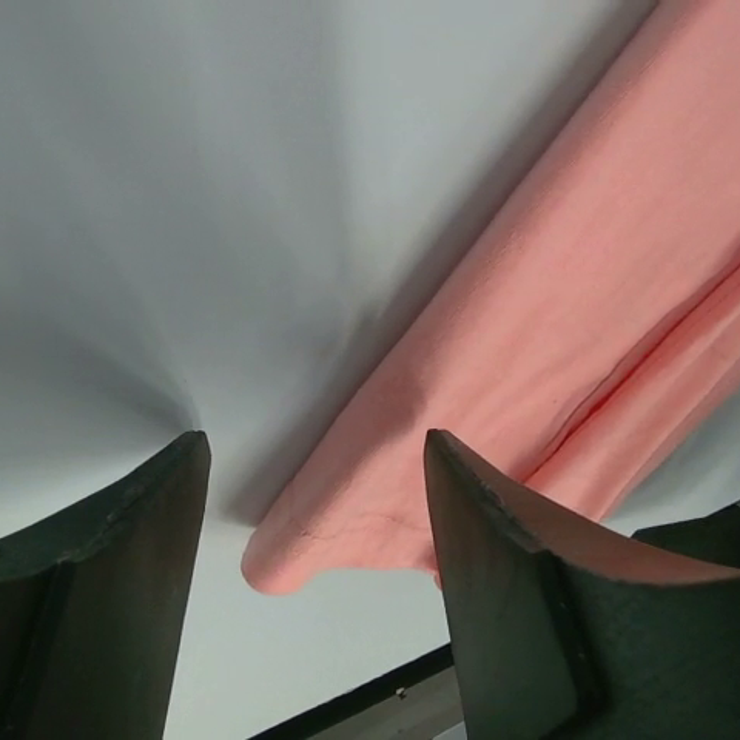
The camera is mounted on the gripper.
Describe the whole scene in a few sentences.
A piece of salmon-pink fabric with soft folds lies diagonally across a pale grey-white surface. Two dark gripper fingers reach in from the bottom of the view, with part of the cloth between them. Soft shadows fall across the surface, and a dark edge is visible near the bottom.
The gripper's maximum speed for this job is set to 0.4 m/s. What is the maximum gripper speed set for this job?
The maximum gripper speed is 0.4 m/s.
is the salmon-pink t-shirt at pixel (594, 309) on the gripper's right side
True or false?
True.
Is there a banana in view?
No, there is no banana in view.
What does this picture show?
It shows a dark two-fingered gripper over folded pink cloth on a pale surface.
